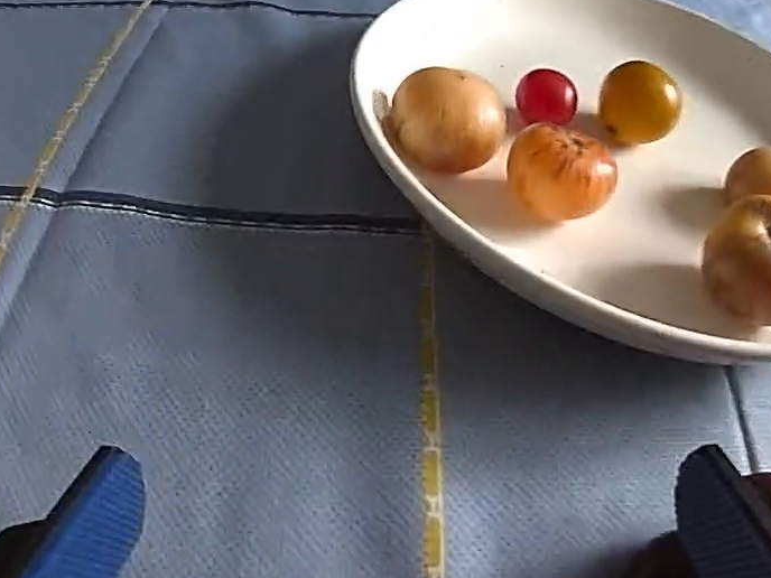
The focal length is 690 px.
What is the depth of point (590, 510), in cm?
18.5
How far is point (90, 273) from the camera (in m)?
0.220
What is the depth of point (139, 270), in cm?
22.5
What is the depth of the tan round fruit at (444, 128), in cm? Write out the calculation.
True size ≈ 4.0 cm
Edges: (434, 172), (458, 69)
Size in the image = √((458 - 434)² + (172 - 69)²) = 106 px
Depth = focal length · true size / size in the image = 690 · 4.0 / 106 = 26.0 cm
